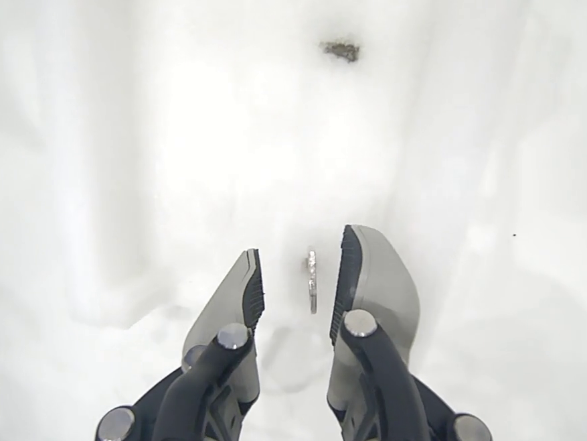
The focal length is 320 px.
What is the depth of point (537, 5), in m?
0.114
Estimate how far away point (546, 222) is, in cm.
14.2
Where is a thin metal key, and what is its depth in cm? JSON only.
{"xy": [311, 280], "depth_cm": 15.8}
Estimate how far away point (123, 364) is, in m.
0.229
